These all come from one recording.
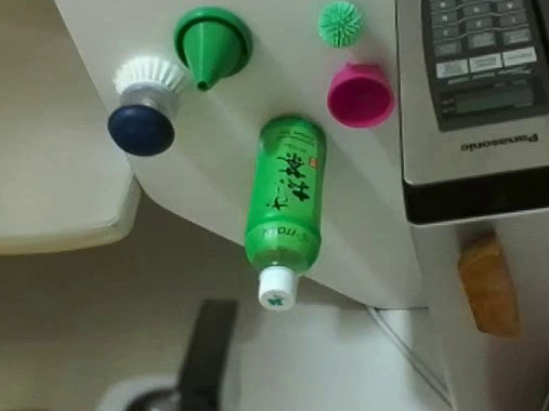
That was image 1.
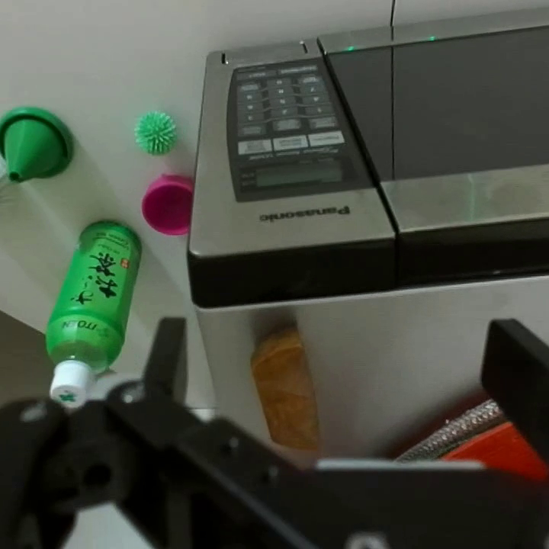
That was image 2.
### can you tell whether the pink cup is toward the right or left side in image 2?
left

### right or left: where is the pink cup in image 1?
right

